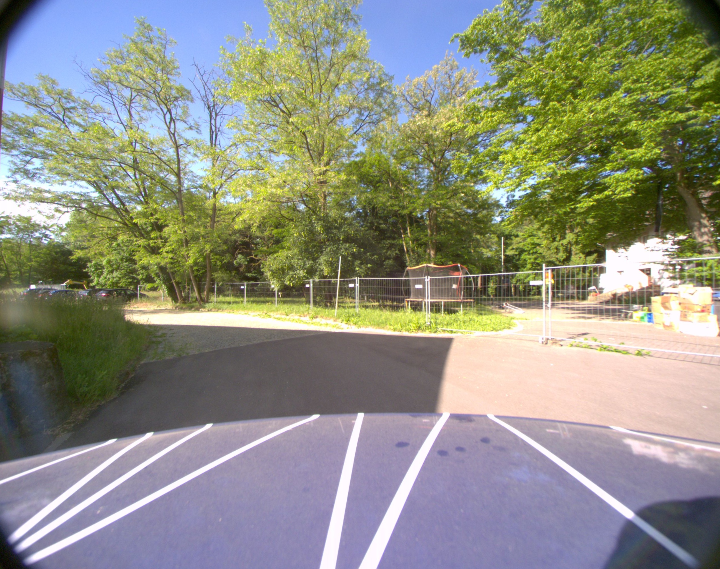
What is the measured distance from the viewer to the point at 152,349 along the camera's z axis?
7.16 m

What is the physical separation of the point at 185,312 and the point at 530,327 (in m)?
21.2

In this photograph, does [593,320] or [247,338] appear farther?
[593,320]

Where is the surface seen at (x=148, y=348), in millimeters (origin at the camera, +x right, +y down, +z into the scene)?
(-5846, 1665, 6935)

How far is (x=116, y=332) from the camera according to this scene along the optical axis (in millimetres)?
6374

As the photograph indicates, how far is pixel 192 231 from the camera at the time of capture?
54.1ft

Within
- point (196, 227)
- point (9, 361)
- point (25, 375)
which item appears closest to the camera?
point (25, 375)

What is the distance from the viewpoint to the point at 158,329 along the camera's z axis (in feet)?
35.1

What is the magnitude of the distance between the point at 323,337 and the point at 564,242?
3583 cm

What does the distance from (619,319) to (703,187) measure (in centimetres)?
748

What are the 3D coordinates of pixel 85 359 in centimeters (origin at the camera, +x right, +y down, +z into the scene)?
(-504, 132, 462)

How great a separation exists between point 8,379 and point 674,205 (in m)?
20.5

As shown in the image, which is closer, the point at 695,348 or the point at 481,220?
the point at 695,348

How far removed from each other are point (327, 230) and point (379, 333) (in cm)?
670

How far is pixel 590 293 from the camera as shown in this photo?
2854 cm

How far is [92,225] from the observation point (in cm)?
2125

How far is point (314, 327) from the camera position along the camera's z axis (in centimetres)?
1074

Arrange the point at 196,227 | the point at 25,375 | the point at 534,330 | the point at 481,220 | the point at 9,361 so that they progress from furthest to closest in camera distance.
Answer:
the point at 481,220 → the point at 196,227 → the point at 534,330 → the point at 9,361 → the point at 25,375

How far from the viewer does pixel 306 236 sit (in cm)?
1460

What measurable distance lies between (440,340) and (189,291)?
22.9m

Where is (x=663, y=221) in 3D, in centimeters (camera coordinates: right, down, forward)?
(1432, -314, 1199)

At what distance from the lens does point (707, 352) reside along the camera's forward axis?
6.41m

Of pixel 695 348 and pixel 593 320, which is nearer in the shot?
pixel 695 348
